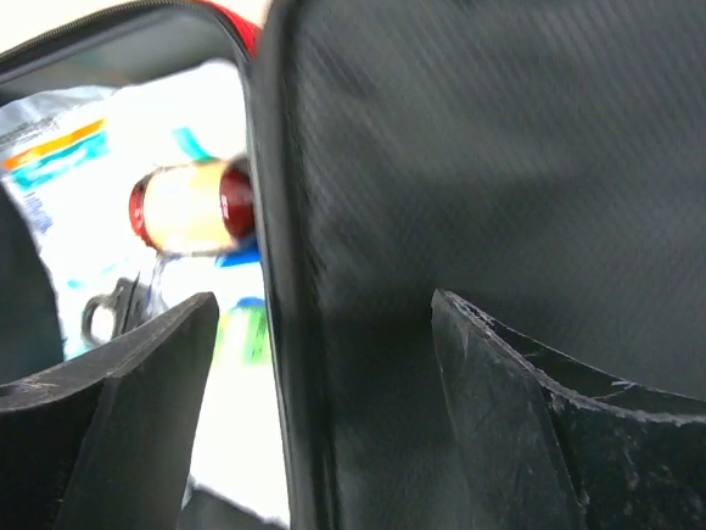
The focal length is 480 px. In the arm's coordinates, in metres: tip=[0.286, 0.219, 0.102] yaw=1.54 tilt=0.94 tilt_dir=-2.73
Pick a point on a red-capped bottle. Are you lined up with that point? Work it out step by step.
Red-capped bottle: at (189, 206)
Spot straight below the gripper: (321, 302)
Gap right in the image ≈ -0.088 m
Gap up in the image ≈ 0.031 m
Image right, in the arm's axes = (cos(yaw), sin(yaw)) = (cos(1.54), sin(1.54)) = (0.031, 1.000)
Image up, in the arm's axes = (-sin(yaw), cos(yaw)) = (-1.000, 0.031)
Move = gap right × image right + gap up × image up = -0.088 × (0.031, 1.000) + 0.031 × (-1.000, 0.031) = (-0.034, -0.087) m
Goal = tip + move = (0.286, 0.219) + (-0.034, -0.087) = (0.252, 0.132) m
Distance to move = √((-0.034)² + (-0.087)²) = 0.093 m
Lined up (within 0.02 m)? 0.093 ≥ 0.02, so no
